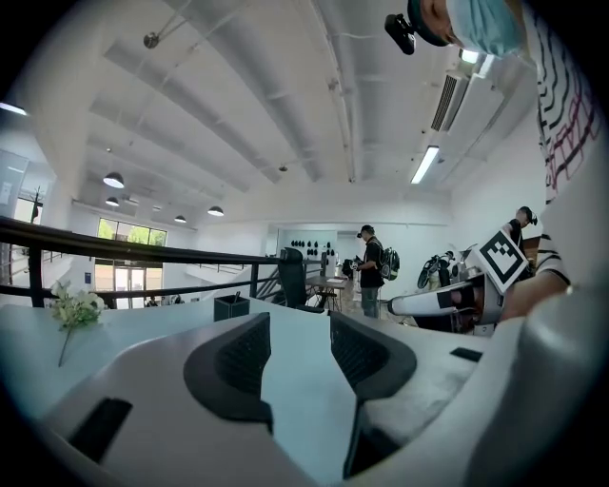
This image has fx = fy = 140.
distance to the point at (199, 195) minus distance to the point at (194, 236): -1.21 m.
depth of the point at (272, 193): 5.30 m.
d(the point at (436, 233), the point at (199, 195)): 8.67 m.
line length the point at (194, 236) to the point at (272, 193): 4.87 m.
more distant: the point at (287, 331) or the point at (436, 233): The point at (436, 233).
